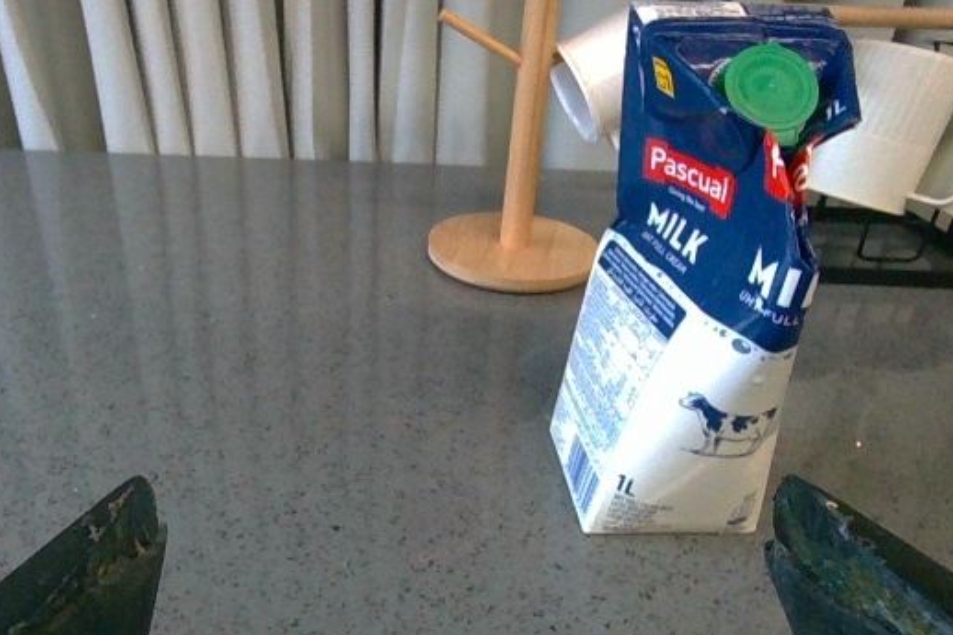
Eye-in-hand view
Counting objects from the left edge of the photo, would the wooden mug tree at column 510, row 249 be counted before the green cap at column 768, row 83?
yes
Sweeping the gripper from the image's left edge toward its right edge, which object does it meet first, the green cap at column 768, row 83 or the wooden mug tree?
the wooden mug tree
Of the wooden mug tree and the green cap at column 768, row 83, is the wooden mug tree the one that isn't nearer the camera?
yes
